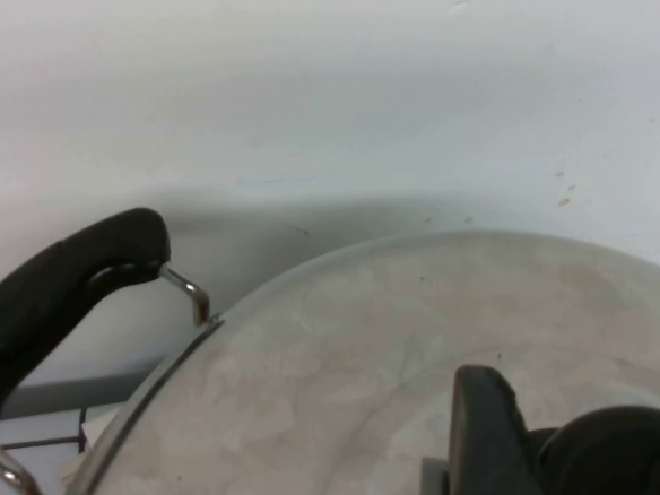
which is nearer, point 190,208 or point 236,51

point 236,51

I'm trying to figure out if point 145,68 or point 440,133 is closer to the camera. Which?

point 145,68

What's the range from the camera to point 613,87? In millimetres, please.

252 mm

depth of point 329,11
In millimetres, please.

207 mm

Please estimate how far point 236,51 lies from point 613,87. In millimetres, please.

139 mm

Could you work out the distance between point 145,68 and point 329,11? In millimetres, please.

59 mm

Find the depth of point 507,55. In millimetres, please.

232 mm

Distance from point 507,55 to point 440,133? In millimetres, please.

38 mm

